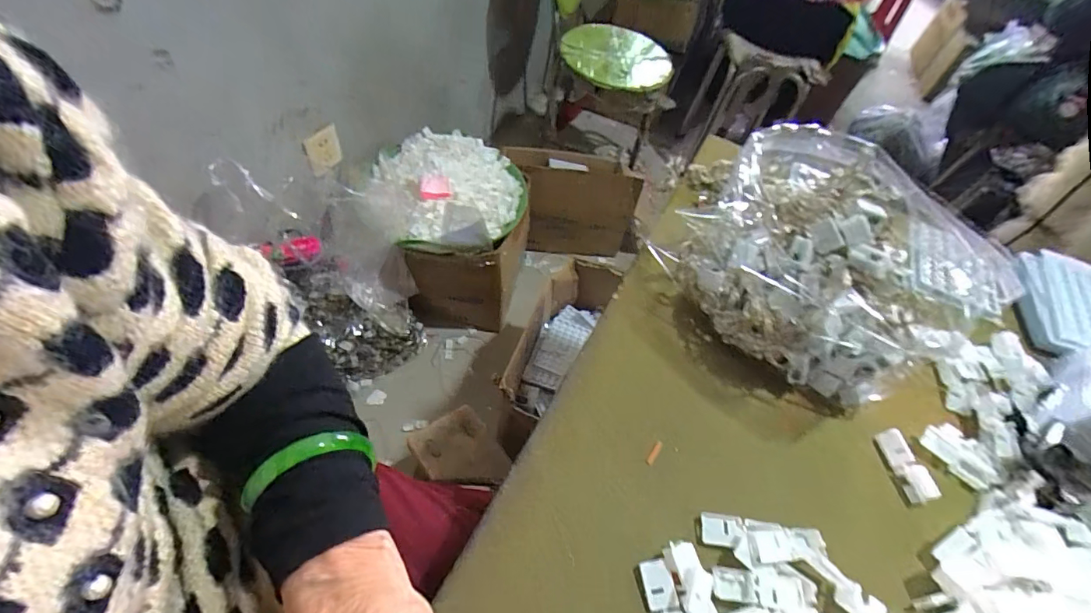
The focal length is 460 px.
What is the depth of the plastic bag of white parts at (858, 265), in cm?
41.6
